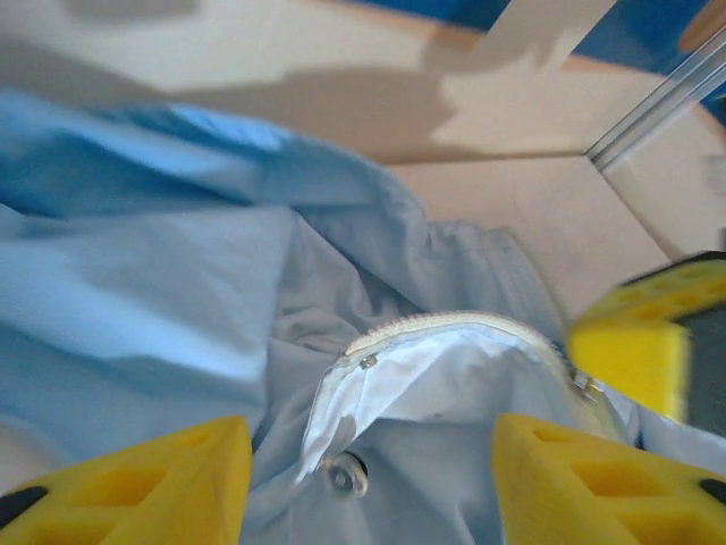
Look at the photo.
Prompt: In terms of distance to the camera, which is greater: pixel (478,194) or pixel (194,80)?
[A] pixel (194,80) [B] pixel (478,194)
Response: B

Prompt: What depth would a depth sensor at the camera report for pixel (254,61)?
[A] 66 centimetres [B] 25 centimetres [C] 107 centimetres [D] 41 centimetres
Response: B

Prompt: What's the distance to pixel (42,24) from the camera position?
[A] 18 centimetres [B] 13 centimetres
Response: A

